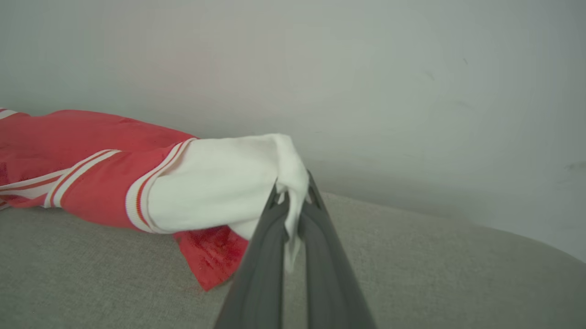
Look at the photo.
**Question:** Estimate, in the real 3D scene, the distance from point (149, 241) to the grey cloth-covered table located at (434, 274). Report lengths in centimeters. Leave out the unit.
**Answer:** 26.6

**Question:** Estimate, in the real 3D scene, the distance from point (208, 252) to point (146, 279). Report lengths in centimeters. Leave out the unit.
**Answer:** 5.1

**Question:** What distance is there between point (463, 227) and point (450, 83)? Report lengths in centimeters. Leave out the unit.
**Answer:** 17.3

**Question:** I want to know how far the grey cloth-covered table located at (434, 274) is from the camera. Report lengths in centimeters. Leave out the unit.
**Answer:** 20.7

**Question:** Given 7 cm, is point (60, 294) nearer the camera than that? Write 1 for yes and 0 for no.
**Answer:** 0

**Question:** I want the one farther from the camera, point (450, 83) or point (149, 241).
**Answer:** point (450, 83)

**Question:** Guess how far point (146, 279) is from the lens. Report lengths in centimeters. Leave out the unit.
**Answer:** 17.5

